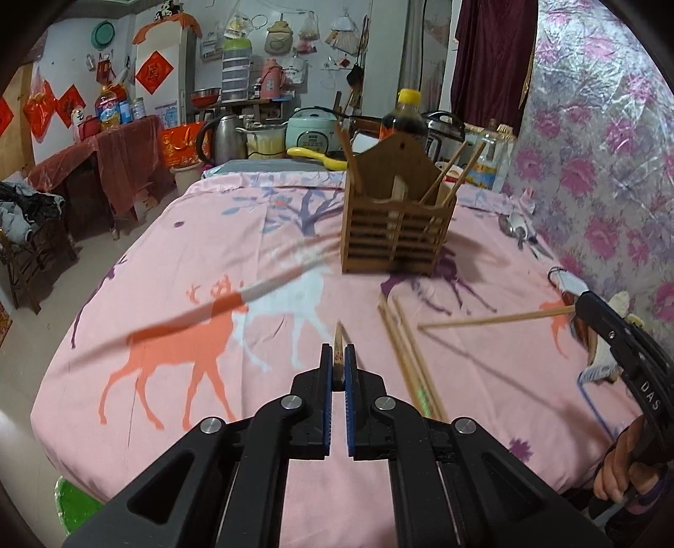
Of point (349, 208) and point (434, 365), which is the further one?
point (349, 208)

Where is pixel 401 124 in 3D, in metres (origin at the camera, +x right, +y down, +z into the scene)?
(0.090, -0.232, 0.310)

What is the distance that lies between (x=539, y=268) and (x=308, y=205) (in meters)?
0.529

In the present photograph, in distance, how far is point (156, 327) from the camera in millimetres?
252

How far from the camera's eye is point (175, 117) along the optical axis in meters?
1.579

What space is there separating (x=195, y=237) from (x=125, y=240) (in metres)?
1.525

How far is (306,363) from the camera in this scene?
0.258 m

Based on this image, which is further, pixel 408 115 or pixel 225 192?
pixel 225 192

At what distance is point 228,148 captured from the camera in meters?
0.850

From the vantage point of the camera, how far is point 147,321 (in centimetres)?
26.2

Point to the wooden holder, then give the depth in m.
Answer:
(396, 236), 0.342 m

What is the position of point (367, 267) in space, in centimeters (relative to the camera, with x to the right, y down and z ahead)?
(4.3, -2.8, 37.3)

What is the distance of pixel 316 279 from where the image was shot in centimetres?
35.7

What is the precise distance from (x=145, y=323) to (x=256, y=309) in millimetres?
151

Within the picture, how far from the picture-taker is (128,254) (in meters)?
0.361

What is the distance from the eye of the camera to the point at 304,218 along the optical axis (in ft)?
1.575

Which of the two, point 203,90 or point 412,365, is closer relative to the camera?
point 412,365

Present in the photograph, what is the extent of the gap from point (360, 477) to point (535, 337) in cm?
31.2
